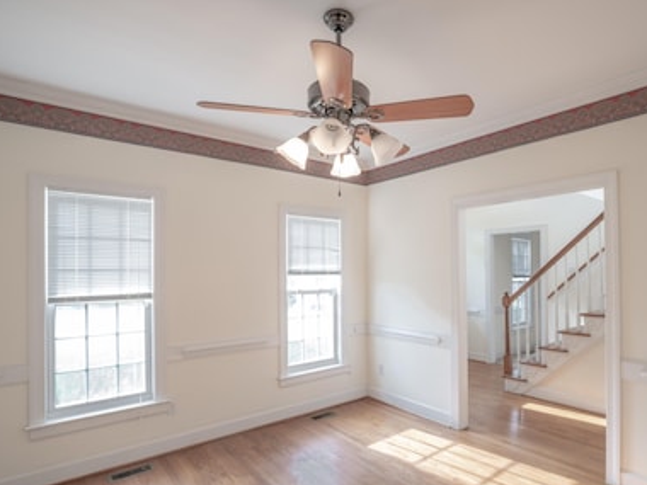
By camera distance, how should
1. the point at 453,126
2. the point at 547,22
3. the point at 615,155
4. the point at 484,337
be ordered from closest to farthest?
the point at 547,22 → the point at 615,155 → the point at 453,126 → the point at 484,337

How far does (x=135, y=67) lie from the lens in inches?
108

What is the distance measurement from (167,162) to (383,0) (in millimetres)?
2344

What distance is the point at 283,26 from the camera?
2192 millimetres

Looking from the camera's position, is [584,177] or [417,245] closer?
[584,177]

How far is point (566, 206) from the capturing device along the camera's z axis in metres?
5.45

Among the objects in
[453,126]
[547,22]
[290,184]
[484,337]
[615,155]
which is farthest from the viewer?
[484,337]

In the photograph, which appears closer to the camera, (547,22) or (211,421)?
(547,22)

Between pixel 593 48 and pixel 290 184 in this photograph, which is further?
pixel 290 184

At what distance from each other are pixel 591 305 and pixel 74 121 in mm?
5340

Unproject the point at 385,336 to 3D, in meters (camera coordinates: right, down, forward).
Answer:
(0.77, 1.11, 4.46)

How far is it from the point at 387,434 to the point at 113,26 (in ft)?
11.9

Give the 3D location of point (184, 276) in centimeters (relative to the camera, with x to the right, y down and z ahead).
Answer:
(-117, 32, 360)

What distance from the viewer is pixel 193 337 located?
11.8 feet

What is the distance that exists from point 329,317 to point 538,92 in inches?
119

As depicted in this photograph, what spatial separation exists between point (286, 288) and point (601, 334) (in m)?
3.46

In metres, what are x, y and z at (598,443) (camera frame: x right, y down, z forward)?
(2.48, 1.81, 3.11)

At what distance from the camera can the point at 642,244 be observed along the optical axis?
2.41m

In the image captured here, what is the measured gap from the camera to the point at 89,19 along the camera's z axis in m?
2.27

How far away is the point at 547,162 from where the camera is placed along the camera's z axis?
297cm

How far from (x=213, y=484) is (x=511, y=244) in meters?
5.98

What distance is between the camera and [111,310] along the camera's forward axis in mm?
3333

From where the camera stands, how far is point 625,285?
2.47 meters
